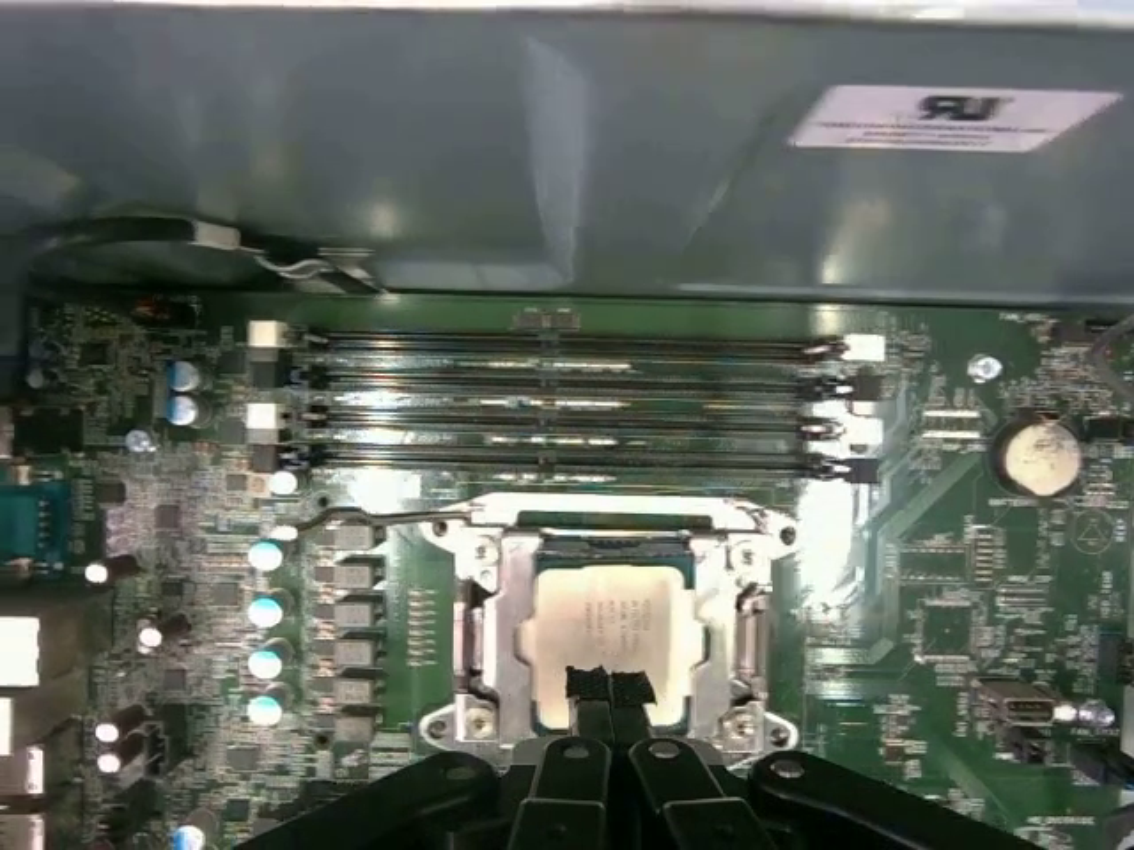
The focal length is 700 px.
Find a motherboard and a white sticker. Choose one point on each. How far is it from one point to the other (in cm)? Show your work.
Motherboard: at (312, 530), depth ~ 19.3 cm
White sticker: at (853, 115), depth ~ 8.0 cm
Offset in the image plane ~ 12.1 cm
Depth offset = 19.3 - 8.0 = 11.3 cm
Distance = sqrt(offset in the image plane**2 + depth offset**2) = sqrt(12.1**2 + 11.3**2) = 16.6 cm
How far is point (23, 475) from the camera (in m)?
0.188
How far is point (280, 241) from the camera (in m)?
0.158
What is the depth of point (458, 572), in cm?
19.1
